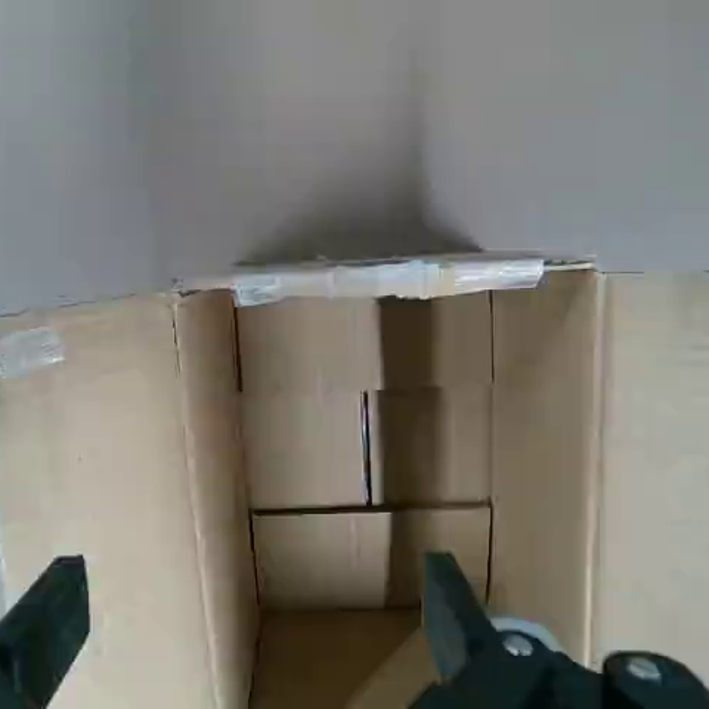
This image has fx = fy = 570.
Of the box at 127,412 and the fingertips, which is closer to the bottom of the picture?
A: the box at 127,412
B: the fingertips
B
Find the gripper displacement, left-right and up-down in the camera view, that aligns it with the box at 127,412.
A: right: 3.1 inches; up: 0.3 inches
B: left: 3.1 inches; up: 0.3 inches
B
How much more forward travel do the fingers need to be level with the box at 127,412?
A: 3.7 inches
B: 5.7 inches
B
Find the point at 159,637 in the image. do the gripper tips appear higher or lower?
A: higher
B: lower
A
